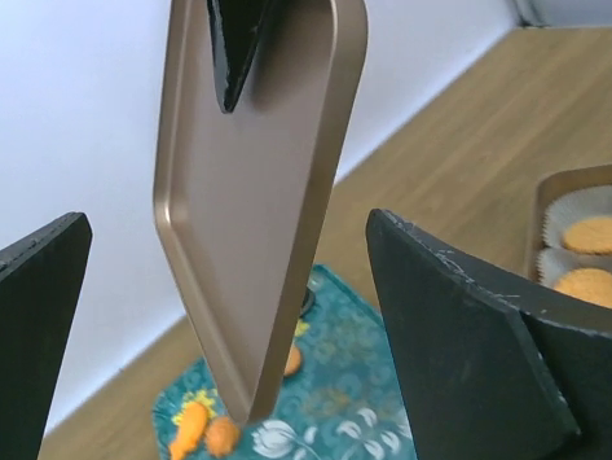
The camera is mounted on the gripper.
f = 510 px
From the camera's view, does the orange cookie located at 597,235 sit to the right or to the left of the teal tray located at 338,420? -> right
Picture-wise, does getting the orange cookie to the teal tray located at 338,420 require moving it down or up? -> down
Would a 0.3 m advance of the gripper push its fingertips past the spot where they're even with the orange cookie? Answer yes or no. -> yes
